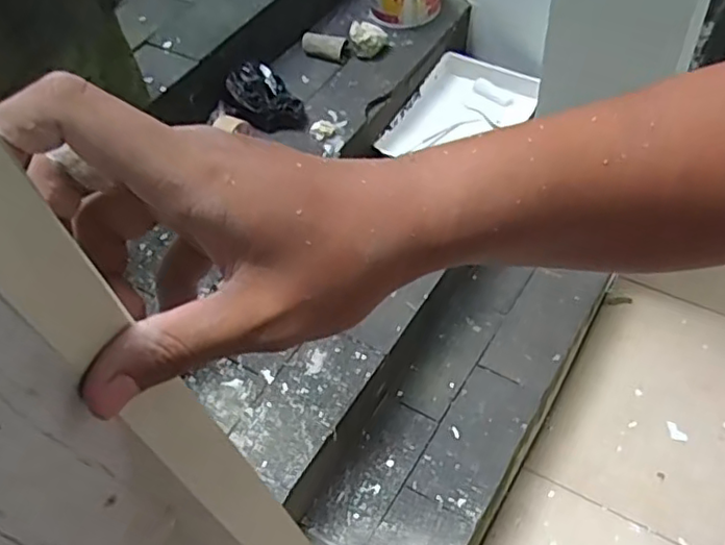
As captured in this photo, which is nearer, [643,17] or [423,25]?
[643,17]

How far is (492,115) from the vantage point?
60.66 inches

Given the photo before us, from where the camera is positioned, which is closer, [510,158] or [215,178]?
[215,178]

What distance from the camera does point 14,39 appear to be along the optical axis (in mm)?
955

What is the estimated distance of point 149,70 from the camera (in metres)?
1.322

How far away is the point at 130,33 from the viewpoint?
1.406 meters

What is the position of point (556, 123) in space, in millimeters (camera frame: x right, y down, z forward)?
(84, -64, 283)

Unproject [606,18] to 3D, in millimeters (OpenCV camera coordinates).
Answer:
(474, -492, 1276)

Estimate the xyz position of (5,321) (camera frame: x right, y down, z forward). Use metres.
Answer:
(-0.097, 0.013, 0.183)

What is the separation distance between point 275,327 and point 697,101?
0.722 ft

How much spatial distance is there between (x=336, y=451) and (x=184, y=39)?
886mm

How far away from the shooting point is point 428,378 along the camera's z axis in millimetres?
1347

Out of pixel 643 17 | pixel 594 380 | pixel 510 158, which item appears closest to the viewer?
pixel 510 158

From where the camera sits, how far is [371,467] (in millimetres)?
1239

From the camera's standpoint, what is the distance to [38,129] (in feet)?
0.668

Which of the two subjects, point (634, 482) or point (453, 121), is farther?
point (453, 121)

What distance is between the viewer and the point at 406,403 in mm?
1315

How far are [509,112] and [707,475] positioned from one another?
916mm

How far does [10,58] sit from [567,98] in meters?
1.086

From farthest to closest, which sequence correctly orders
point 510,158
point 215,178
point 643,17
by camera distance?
point 643,17 > point 510,158 > point 215,178

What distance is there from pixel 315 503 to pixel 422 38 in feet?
3.472

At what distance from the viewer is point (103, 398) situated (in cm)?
21.2

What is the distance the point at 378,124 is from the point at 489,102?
285 mm
